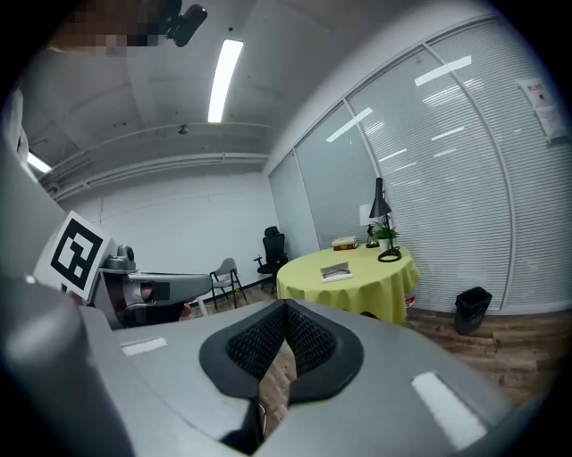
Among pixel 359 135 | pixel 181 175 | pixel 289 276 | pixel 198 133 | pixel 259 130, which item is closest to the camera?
pixel 289 276

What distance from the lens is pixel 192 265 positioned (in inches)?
89.40

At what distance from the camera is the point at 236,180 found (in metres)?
2.918

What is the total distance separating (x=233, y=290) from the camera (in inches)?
79.61

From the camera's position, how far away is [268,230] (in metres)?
2.890

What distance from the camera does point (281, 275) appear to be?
968 millimetres

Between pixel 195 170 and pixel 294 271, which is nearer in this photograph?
pixel 294 271

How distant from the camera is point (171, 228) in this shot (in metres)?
2.189

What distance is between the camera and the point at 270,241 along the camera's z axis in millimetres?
2826

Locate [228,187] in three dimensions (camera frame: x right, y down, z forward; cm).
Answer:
(-129.2, -93.4, 281.8)

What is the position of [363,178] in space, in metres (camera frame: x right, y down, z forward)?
(0.833, -0.557, 1.292)

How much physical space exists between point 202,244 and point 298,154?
8.011 ft

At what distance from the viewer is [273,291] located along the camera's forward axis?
7.555 feet

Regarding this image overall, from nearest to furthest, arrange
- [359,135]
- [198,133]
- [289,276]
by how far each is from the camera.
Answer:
1. [289,276]
2. [359,135]
3. [198,133]

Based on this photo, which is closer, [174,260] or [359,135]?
[359,135]

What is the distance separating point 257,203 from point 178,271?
218.9cm

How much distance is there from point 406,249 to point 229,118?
367.3 cm

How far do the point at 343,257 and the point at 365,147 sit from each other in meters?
1.160

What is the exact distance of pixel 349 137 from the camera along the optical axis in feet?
4.267

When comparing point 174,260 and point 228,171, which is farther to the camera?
point 228,171

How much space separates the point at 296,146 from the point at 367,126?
1262 mm

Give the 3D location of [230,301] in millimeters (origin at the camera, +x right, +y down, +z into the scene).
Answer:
(-1026, 1320, 2206)

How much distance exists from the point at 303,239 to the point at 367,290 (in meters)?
1.910
